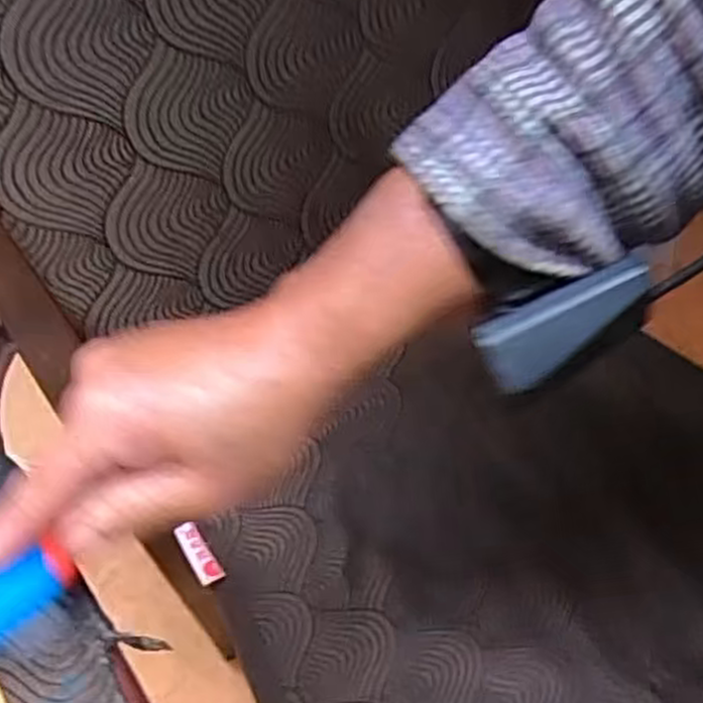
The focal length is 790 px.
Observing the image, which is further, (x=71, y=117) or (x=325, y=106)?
(x=325, y=106)

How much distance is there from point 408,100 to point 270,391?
278mm

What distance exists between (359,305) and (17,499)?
146 millimetres

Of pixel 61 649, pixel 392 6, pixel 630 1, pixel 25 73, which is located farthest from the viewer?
pixel 392 6

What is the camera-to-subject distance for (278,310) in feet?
1.006

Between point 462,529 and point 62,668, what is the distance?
0.292m

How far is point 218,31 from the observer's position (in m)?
0.446

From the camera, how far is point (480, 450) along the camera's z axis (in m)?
0.561

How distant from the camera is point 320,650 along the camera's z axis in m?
0.486

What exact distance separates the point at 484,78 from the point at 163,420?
6.54 inches

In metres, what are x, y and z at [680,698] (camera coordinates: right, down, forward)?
(0.197, 0.207, 0.429)

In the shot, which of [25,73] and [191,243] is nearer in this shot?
[25,73]

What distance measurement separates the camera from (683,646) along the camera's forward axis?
456 mm

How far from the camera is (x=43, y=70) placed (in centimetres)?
41.9

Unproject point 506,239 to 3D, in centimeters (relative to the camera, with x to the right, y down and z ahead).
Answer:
(5.6, -3.7, 28.7)

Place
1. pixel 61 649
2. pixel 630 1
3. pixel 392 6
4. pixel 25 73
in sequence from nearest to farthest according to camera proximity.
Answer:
pixel 630 1
pixel 61 649
pixel 25 73
pixel 392 6

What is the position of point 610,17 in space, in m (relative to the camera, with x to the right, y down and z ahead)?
(0.087, -0.106, 0.276)

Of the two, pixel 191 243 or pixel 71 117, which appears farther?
pixel 191 243

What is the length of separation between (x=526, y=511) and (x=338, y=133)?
0.888ft

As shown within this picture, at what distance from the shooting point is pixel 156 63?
0.437 metres

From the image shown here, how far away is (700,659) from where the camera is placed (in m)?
0.447

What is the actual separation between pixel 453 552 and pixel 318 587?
0.095 m

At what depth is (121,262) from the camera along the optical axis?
0.474 metres
